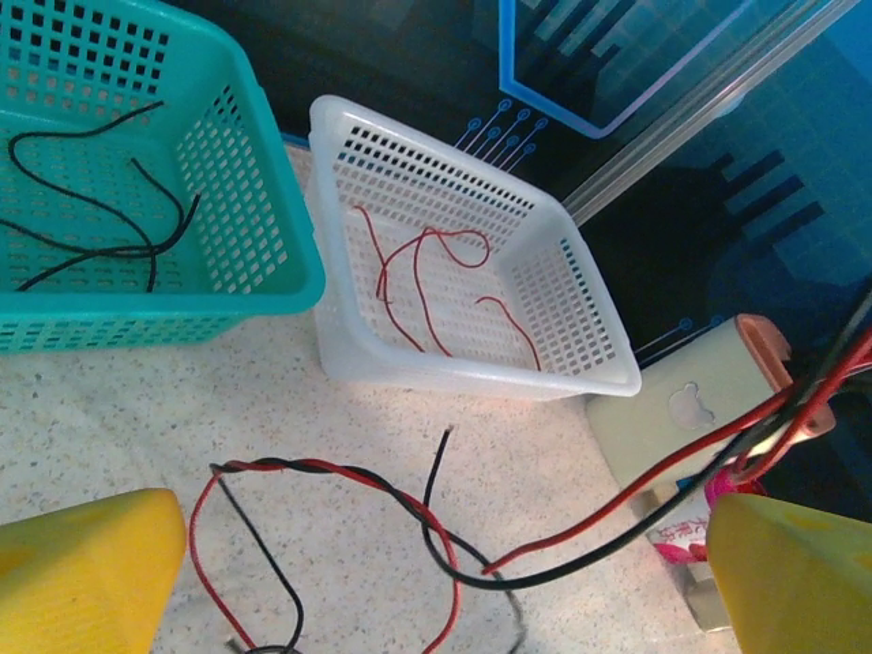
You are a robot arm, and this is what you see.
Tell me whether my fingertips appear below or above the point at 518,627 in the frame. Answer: Above
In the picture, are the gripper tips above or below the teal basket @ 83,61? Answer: Below
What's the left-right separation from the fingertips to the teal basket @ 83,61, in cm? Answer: 26.0 cm left
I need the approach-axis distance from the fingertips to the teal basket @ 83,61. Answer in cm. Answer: Roughly 34.9 cm
